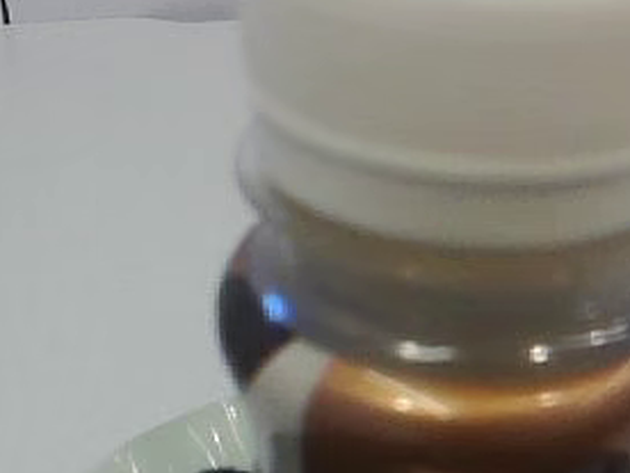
Prompt: How far is pixel [170, 103] from where the picture was taken? Reply in plain English.
Response: I'd estimate 821 mm.

Prompt: Which is closest to the camera between pixel [81, 94] and pixel [35, 332]? Reply in plain English.
Response: Pixel [35, 332], it seems.

Prompt: Relative to the camera, is pixel [115, 273] nearer than pixel [222, 108]? (yes/no)
Response: yes

Prompt: From this vantage point, how far off is pixel [204, 346]? Reply in plain English.
Response: Depth: 548 mm.

Prompt: Can you tell if pixel [14, 355] is more than 1000 mm away from the camera? (yes/no)
Response: no

Prompt: Estimate the true distance between pixel [115, 273] and pixel [204, 346]. Reply in plain English.
Response: Best guess: 89 mm.

